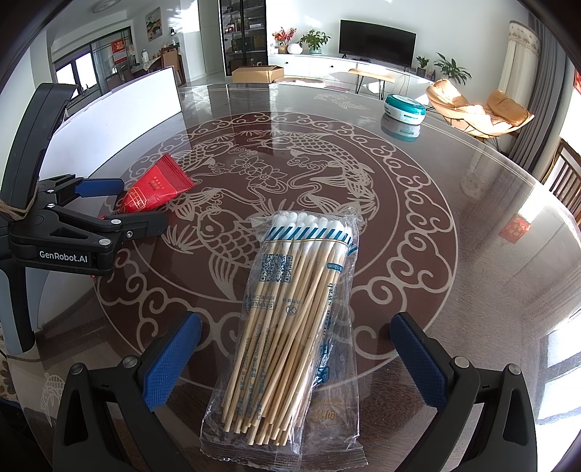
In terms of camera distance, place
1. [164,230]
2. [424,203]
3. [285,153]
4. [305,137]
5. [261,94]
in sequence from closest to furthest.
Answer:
[164,230]
[424,203]
[285,153]
[305,137]
[261,94]

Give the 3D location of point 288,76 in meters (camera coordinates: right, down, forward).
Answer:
(-0.076, -2.347, 2.368)

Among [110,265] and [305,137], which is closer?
[110,265]

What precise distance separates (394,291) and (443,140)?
0.310 metres

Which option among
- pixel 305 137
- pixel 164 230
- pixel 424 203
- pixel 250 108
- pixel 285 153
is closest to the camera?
pixel 164 230

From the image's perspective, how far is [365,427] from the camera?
3.23 inches

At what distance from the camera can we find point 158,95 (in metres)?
0.276

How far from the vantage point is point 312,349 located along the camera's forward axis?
0.092 metres

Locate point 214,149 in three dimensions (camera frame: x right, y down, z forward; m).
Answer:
(-0.093, -0.115, 0.229)

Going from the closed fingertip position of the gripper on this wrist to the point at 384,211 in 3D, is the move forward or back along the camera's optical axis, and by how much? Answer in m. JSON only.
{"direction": "forward", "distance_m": 0.039}

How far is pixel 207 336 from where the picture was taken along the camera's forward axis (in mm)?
112

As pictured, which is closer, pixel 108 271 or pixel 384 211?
pixel 108 271

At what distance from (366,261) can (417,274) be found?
0.038 m

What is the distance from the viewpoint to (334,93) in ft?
1.239

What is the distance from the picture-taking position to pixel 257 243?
149 mm

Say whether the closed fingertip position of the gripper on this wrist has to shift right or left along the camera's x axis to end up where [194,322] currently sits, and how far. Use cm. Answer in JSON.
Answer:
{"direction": "left", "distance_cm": 5.3}

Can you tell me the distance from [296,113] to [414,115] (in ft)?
0.638

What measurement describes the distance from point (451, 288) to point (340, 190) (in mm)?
119

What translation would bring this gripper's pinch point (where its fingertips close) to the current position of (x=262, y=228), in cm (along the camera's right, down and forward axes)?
(-2.2, -5.0, 1.9)

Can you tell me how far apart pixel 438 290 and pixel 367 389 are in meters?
0.081

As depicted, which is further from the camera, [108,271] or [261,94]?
[261,94]

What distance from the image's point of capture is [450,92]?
1.206 m

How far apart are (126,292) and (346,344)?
15.0cm

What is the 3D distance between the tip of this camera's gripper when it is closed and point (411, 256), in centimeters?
8.9

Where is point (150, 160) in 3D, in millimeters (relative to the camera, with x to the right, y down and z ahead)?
(-184, -114, 228)

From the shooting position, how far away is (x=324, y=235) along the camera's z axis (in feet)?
0.384

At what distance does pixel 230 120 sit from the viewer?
0.285m
